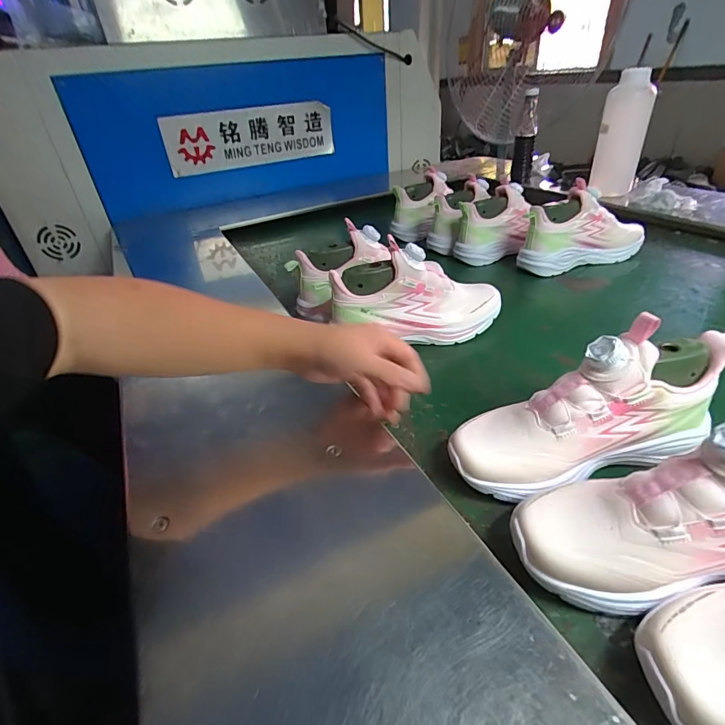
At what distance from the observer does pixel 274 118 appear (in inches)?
46.64

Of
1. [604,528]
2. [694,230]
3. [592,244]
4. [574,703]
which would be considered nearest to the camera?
[574,703]

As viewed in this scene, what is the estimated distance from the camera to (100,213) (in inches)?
43.17

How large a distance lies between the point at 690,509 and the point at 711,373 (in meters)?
0.151

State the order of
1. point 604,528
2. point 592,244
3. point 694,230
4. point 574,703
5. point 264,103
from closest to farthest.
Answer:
point 574,703, point 604,528, point 592,244, point 694,230, point 264,103

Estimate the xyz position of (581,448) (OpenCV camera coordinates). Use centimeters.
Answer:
(18.3, 7.2, 35.1)

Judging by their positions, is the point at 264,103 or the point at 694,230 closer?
the point at 694,230

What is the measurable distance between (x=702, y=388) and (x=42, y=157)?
1334 millimetres

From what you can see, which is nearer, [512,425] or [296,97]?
[512,425]

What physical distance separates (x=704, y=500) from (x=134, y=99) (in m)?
1.300

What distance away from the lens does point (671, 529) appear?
26.6cm

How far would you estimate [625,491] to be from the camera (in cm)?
29.6

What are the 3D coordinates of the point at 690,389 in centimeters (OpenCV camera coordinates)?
(27.6, 2.3, 35.4)

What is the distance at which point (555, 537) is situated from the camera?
296 mm

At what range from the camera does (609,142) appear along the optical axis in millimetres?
961

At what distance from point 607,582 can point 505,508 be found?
98 mm

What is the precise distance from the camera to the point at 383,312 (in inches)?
21.59

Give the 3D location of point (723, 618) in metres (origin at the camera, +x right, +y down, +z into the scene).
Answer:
(0.213, 0.151, 0.247)

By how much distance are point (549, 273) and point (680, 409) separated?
17.29 inches

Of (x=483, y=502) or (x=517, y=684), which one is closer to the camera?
(x=517, y=684)

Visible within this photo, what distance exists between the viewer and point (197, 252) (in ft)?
4.095

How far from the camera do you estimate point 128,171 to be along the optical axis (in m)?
1.092

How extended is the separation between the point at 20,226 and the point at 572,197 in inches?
49.80
